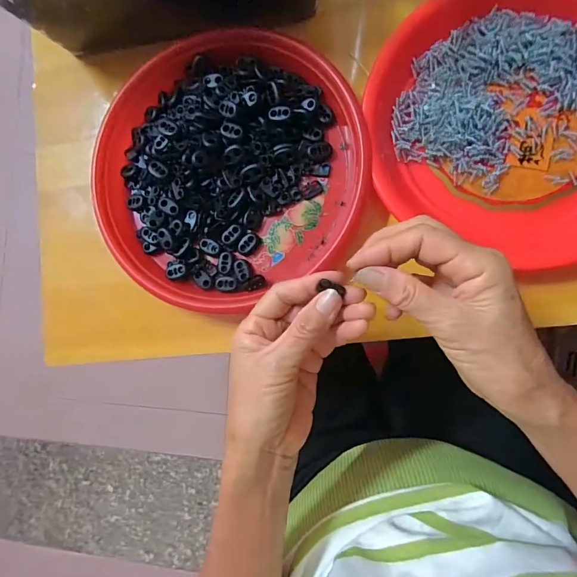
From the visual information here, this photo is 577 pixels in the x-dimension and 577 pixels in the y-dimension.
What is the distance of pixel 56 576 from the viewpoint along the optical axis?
136.3cm

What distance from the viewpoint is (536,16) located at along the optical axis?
30.5 cm

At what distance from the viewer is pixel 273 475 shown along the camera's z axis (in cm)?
25.3

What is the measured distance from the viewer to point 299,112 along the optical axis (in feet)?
1.094

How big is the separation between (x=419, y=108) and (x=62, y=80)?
1.235 ft

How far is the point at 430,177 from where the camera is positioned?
12.54 inches

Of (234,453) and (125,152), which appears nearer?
(234,453)

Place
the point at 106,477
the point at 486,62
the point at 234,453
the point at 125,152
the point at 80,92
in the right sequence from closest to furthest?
the point at 234,453 → the point at 486,62 → the point at 125,152 → the point at 80,92 → the point at 106,477

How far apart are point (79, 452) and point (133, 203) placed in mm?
812

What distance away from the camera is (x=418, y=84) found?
1.050ft

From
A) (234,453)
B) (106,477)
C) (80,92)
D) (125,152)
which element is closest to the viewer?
(234,453)

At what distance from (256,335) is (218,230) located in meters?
0.120

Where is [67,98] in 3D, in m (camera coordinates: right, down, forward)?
(-0.244, -0.211, 0.421)

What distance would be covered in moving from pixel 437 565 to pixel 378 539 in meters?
0.044

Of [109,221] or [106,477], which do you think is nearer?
[109,221]

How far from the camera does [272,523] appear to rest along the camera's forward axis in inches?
10.36

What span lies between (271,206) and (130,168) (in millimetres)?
143

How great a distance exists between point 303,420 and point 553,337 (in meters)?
0.657

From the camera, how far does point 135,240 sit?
13.94 inches

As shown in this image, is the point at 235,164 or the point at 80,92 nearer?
the point at 235,164

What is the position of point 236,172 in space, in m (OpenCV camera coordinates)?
(-0.045, -0.100, 0.328)

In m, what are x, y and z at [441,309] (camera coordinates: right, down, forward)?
(0.086, 0.012, 0.214)

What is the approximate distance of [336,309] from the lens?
243 millimetres
